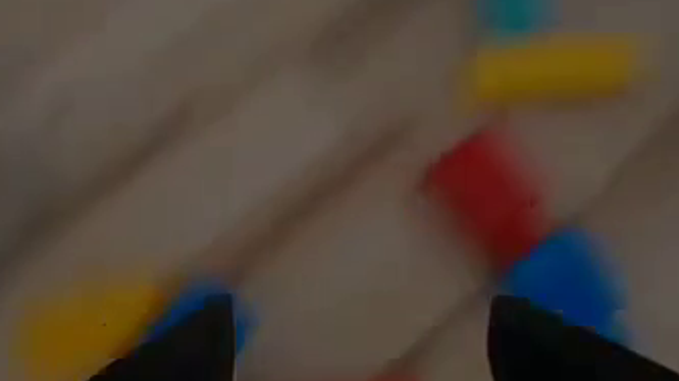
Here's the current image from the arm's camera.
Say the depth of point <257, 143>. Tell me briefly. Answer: I'd estimate 30.0 centimeters.
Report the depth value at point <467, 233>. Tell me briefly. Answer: 28.4 centimeters.
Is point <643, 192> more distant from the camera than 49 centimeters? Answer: No
